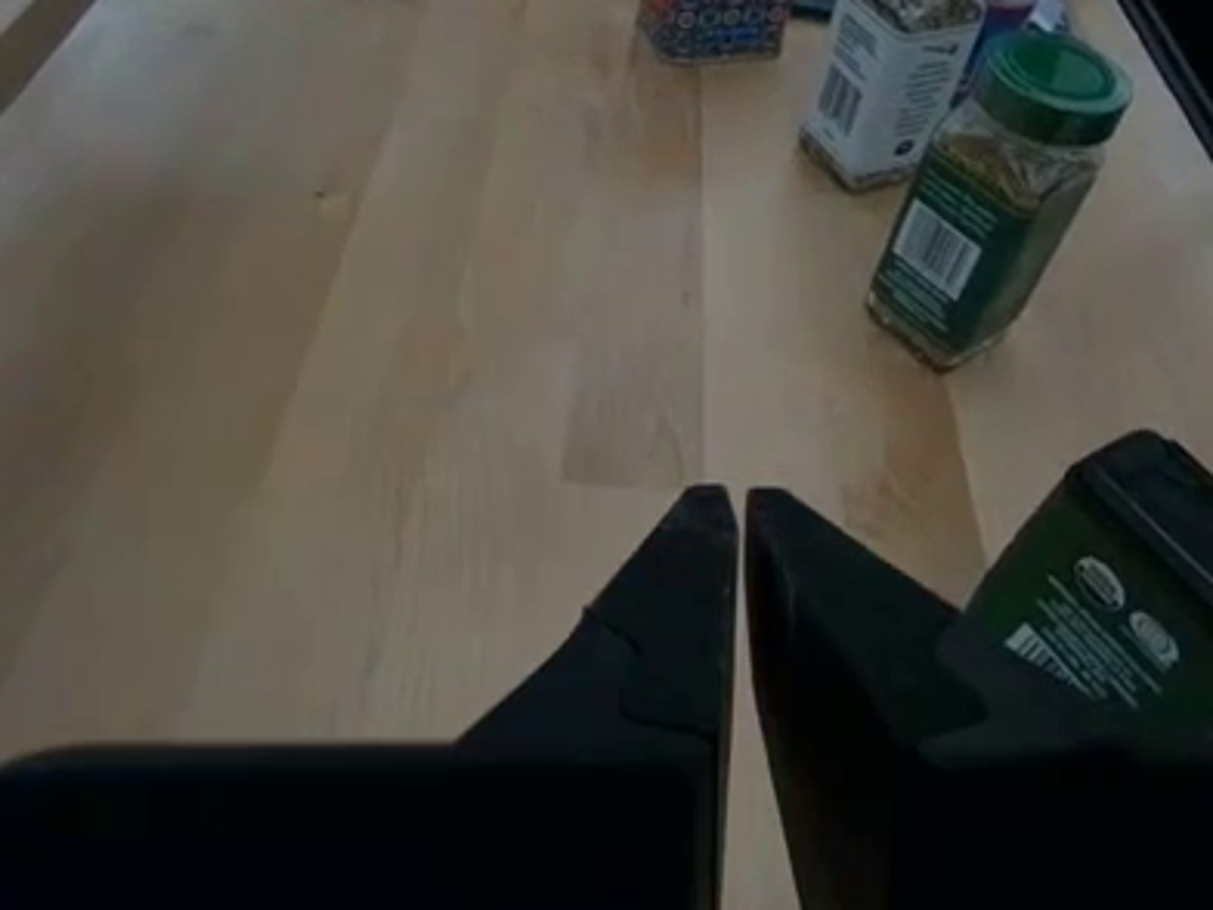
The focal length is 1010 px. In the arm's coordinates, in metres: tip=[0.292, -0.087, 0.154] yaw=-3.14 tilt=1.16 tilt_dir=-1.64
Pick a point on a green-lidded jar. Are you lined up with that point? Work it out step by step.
Green-lidded jar: pixel (1010, 162)
Going straight down, the gripper lands: below the image
Error right in the image: about 0.106 m
Error up in the image: about 0.190 m
Image right, in the arm's axes = (cos(yaw), sin(yaw)) = (cos(-3.14), sin(-3.14)) = (-1.000, -0.002)
Image up, in the arm's axes = (-sin(yaw), cos(yaw)) = (0.002, -1.000)
Move = error right * image right + error up * image up = 0.106 * (-1.000, -0.002) + 0.190 * (0.002, -1.000) = (-0.106, -0.190) m
Goal = tip + move = (0.292, -0.087) + (-0.106, -0.190) = (0.186, -0.277) m
Length of the move = sqrt((-0.106)^2 + (-0.190)^2) = 0.218 m
Lined up (within 0.02 m)? 0.218 >= 0.02, so no
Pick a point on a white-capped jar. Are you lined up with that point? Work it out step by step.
White-capped jar: pixel (908, 10)
Going straight down, the gripper lands: below the image
Error right in the image: about 0.091 m
Error up in the image: about 0.285 m
Image right, in the arm's axes = (cos(yaw), sin(yaw)) = (cos(-3.14), sin(-3.14)) = (-1.000, -0.002)
Image up, in the arm's axes = (-sin(yaw), cos(yaw)) = (0.002, -1.000)
Move = error right * image right + error up * image up = 0.091 * (-1.000, -0.002) + 0.285 * (0.002, -1.000) = (-0.090, -0.285) m
Goal = tip + move = (0.292, -0.087) + (-0.090, -0.285) = (0.202, -0.372) m
Length of the move = sqrt((-0.090)^2 + (-0.285)^2) = 0.299 m
Lined up (within 0.02 m)? 0.299 >= 0.02, so no
